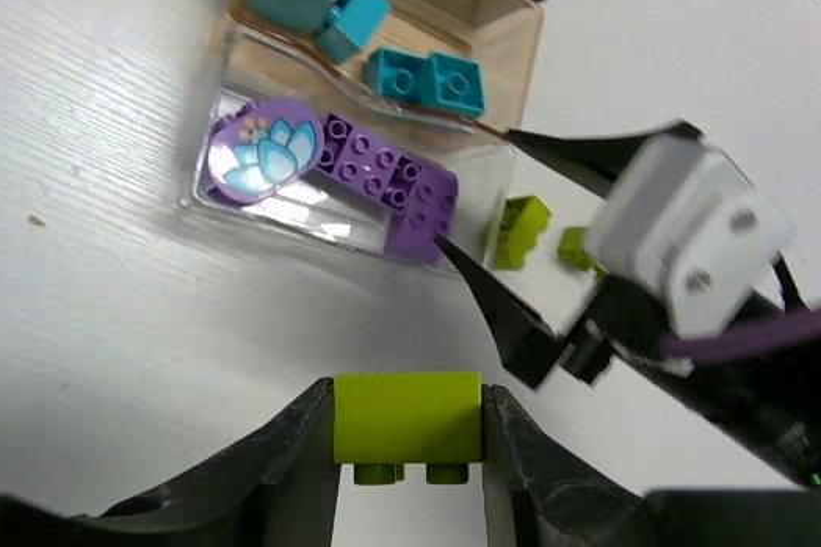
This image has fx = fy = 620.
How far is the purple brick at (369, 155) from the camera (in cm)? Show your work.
Physical size ≈ 3.2 cm
Opposite edges: (353, 189), (378, 138)
Apparent size = √((378 - 353)² + (189 - 138)²) = 57 px
Distance = focal length × physical size / apparent size = 620 × 3.2 / 57 = 34.8 cm
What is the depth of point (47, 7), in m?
0.28
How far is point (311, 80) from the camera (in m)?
0.31
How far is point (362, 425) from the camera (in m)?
0.14
